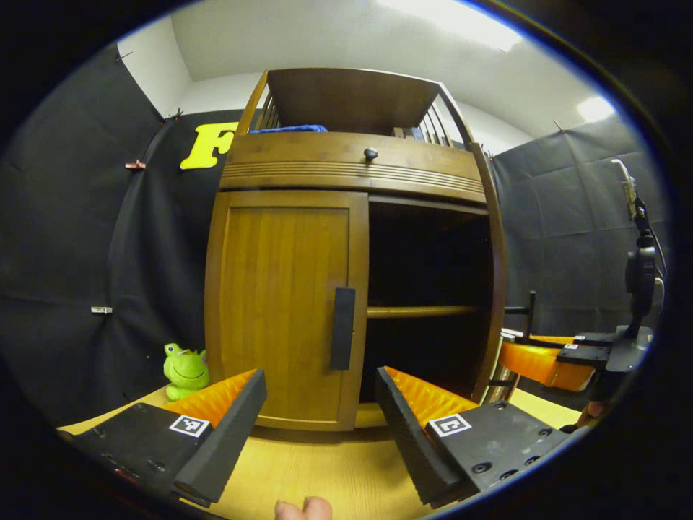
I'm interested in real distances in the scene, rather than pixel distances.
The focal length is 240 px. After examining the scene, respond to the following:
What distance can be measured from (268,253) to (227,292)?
4.17 inches

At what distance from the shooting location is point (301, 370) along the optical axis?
355 millimetres

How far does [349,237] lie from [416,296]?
514 millimetres

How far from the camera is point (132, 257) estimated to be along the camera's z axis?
660mm

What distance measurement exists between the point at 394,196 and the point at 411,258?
428 millimetres

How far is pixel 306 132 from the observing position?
1.353ft

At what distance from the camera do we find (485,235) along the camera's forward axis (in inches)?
17.45

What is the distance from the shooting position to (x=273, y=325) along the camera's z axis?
1.170 feet

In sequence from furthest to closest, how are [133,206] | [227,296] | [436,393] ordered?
[133,206] → [227,296] → [436,393]

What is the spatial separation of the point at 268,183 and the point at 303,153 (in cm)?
10.0

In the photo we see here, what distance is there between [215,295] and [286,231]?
6.94 inches

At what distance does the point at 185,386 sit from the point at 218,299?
0.34 m

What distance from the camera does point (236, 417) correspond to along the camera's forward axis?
77mm

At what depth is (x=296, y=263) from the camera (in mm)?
370

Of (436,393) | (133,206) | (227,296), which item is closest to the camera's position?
(436,393)

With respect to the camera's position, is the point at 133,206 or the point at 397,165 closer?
the point at 397,165

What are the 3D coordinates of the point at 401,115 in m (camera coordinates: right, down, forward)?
(0.240, -0.648, 0.732)

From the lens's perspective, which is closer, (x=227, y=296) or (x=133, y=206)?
(x=227, y=296)

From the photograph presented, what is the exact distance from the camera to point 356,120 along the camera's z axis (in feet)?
2.61

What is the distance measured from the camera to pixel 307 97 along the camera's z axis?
644 mm

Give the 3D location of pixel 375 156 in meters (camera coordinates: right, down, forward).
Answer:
(0.058, -0.218, 0.389)

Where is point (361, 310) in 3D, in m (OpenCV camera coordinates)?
(0.025, 0.093, 0.371)

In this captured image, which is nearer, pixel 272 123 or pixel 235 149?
pixel 235 149
